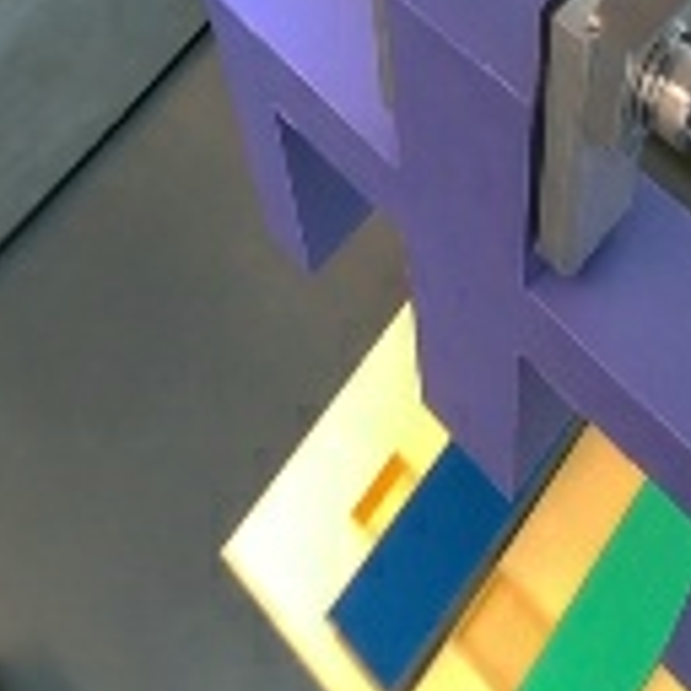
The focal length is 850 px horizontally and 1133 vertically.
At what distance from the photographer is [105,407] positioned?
49.4cm

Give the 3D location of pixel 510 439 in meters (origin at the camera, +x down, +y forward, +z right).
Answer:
(0.016, 0.185, 0.037)

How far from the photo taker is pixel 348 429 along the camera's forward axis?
1.334 ft

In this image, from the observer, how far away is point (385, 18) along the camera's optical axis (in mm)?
141

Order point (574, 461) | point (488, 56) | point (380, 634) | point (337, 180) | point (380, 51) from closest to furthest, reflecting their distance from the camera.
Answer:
1. point (488, 56)
2. point (380, 51)
3. point (337, 180)
4. point (380, 634)
5. point (574, 461)

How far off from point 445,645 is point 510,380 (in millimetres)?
219

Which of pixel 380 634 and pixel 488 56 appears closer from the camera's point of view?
pixel 488 56

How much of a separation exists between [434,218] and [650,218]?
0.132ft

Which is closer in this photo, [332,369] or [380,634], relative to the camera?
[380,634]

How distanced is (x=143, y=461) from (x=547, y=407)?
0.33 metres

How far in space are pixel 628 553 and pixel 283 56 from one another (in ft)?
0.76

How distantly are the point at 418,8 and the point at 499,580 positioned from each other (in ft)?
0.96

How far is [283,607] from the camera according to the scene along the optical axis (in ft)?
1.26

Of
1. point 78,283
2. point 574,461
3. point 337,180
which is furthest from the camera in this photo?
point 78,283

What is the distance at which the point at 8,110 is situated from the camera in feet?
1.73

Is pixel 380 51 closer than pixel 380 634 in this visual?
Yes

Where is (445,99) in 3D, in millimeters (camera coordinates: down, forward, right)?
(-30, 137, 17)

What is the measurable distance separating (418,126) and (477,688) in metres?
0.26

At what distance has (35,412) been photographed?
0.50m

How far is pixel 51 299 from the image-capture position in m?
0.52

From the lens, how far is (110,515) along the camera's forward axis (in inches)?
18.62

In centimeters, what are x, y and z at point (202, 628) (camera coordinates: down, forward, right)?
(10.8, 44.4, -7.1)

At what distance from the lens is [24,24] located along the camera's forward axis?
20.75 inches
